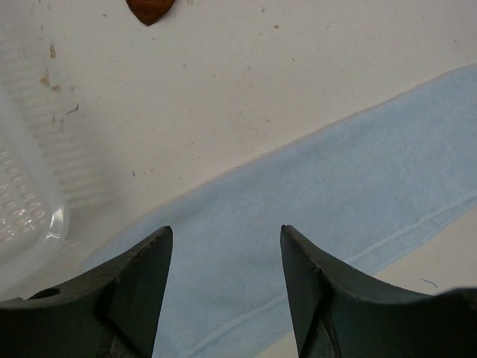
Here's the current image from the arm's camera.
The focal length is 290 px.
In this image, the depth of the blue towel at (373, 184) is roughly 35.2 cm.
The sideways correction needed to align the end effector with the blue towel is 16.8 cm right.
